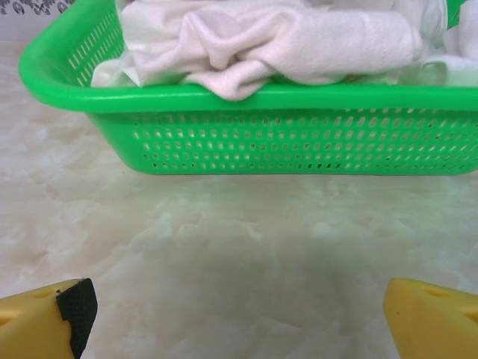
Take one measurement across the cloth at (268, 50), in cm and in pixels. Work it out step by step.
Physical size ≈ 16.9 cm
Edges: (127, 50), (421, 50)
Size in the image = 421 - 127 = 294 px
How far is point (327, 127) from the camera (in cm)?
18.1
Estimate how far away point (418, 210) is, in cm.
21.8
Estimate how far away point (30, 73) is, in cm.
16.5
